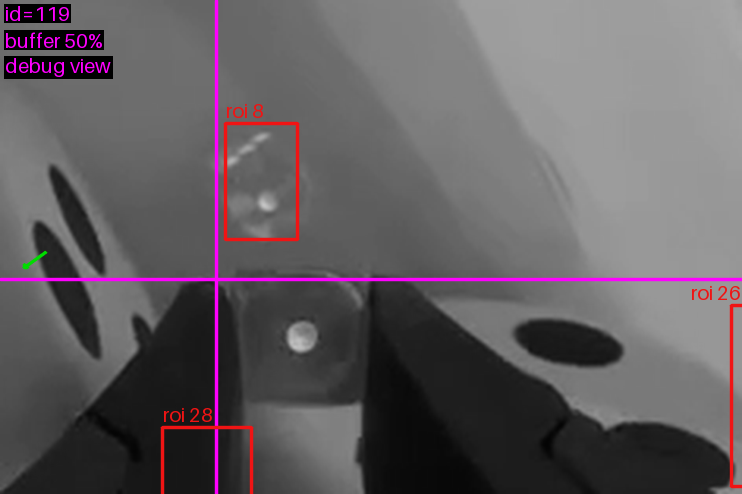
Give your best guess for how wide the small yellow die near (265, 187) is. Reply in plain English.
I'd put it at 1.6 centimetres.
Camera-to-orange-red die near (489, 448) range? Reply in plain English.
Approximately 7.2 centimetres.
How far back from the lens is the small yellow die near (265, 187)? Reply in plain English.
17.9 centimetres from the camera.
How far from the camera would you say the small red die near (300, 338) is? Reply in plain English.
It's about 10.5 centimetres away.
